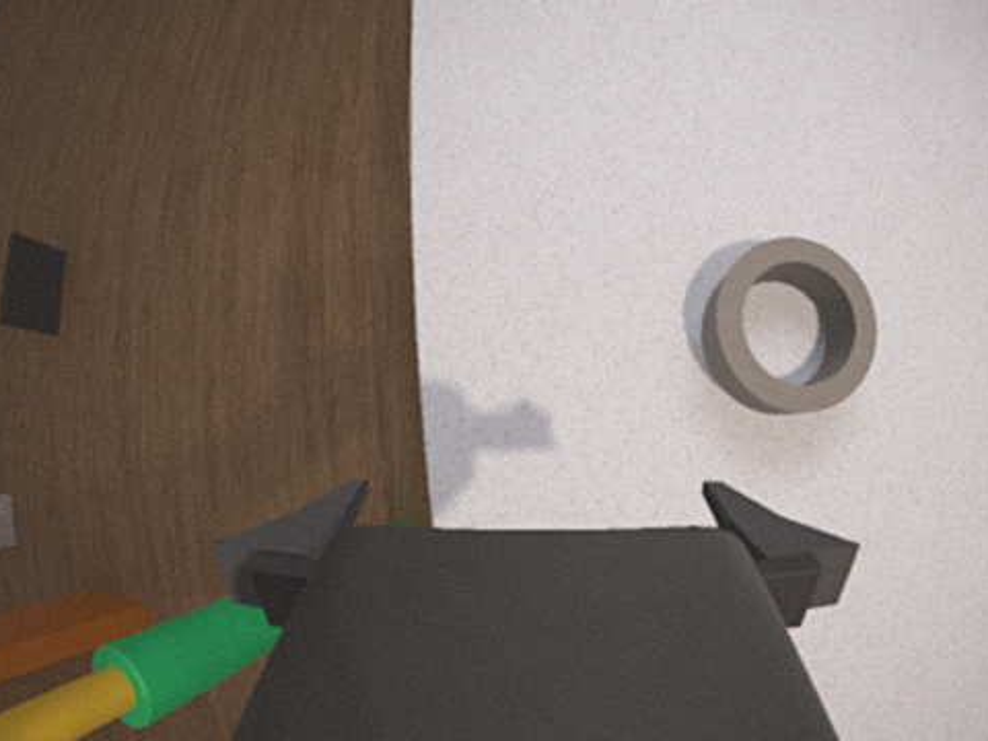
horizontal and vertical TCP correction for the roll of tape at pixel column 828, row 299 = Right by 0.193m / up by 0.017m.
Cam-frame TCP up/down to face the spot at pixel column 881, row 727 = Down.
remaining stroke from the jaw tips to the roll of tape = 0.190m.
